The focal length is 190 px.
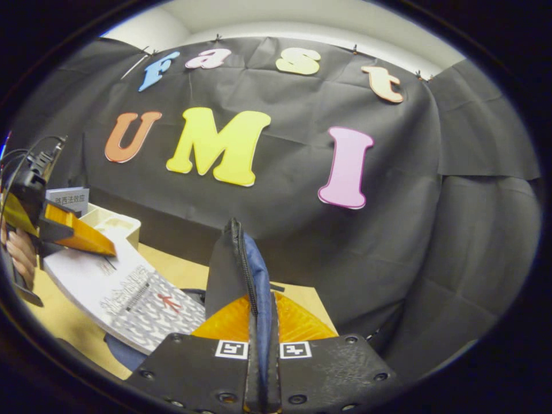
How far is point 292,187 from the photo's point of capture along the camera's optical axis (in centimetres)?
63.8

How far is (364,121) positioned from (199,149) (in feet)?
2.16

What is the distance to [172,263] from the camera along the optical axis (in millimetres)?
607

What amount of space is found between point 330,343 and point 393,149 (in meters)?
0.80

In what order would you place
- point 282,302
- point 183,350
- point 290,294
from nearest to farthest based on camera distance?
point 183,350
point 282,302
point 290,294

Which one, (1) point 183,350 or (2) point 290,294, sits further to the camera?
(2) point 290,294

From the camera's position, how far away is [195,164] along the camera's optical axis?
650mm

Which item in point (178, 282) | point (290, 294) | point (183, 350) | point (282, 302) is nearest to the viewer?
point (183, 350)

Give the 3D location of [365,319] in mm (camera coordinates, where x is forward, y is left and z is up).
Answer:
(637, -425, -557)

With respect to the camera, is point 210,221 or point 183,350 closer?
point 183,350

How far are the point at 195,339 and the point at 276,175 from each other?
61.6cm

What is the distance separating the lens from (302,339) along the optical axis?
69 millimetres

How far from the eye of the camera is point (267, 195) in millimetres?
643

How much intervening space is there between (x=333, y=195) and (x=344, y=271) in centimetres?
32.7

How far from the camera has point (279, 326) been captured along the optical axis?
0.08 m

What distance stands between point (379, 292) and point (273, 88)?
104.7 centimetres

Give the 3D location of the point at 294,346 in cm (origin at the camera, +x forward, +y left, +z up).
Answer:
(5.9, -1.0, -6.6)

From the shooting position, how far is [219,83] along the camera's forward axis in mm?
644

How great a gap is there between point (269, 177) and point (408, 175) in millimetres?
558

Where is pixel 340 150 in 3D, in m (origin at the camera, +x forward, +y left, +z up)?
(0.628, -0.234, 0.234)

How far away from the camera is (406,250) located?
2.020 feet

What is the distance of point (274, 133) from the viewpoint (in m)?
0.64
